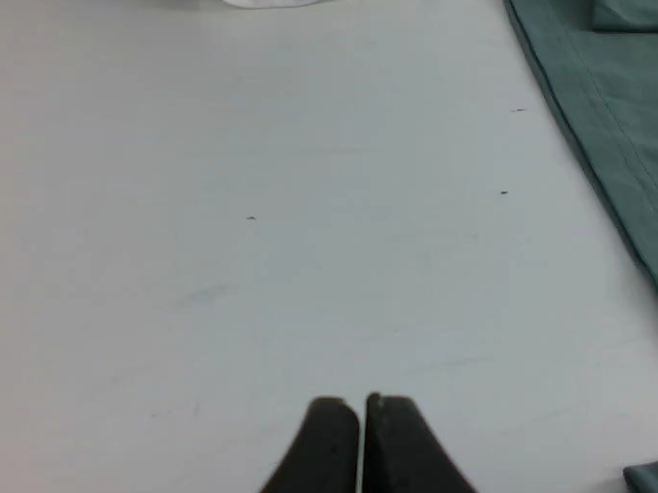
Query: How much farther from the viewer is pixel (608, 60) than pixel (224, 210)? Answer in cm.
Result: 7.0
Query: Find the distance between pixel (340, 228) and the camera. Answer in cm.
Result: 36.3
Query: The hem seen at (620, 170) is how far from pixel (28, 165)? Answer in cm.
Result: 27.4
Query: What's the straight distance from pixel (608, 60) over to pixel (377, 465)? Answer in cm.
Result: 39.8
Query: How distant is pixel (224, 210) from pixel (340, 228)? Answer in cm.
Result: 5.4
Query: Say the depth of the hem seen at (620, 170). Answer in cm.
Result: 37.5
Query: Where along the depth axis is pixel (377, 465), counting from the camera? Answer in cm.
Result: 9.8
